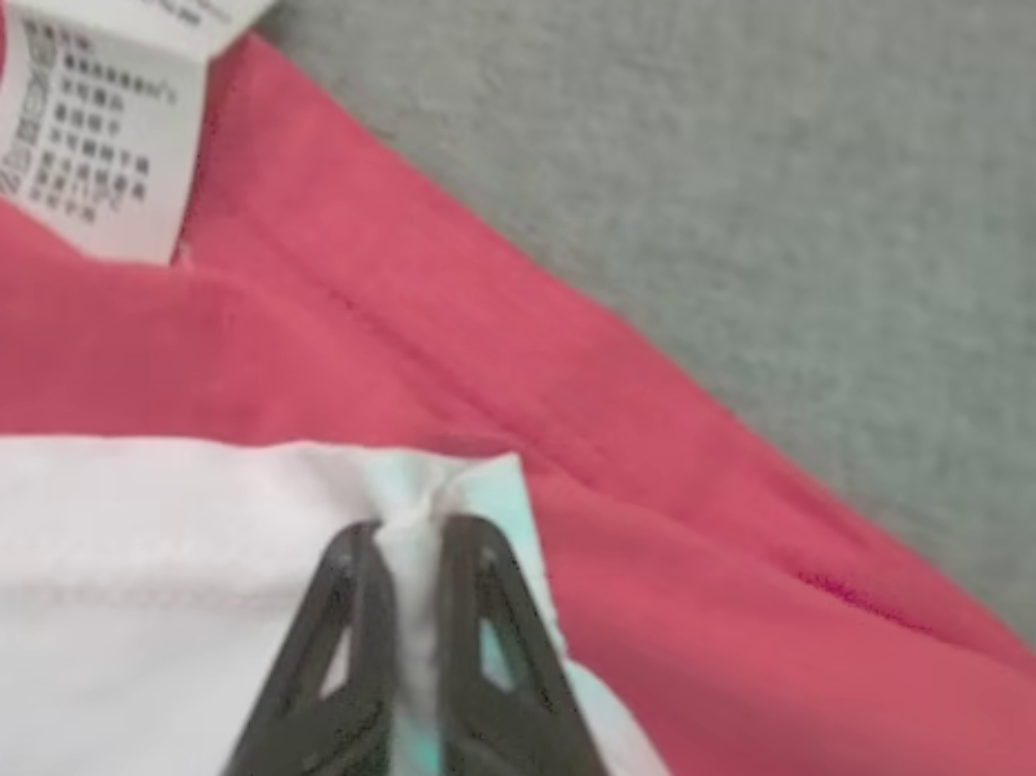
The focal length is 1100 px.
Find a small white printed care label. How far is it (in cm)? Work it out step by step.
Position in the image: (120, 89)
Edges: (6, 36), (202, 120)
Size in the image = √((202 − 6)² + (120 − 36)²) = 213 px
Physical size ≈ 2.5 cm
Depth = focal length × physical size ÷ size in the image = 1100 × 2.5 ÷ 213 = 12.9 cm
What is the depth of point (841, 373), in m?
0.121
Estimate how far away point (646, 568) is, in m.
0.108
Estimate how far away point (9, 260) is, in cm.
12.2
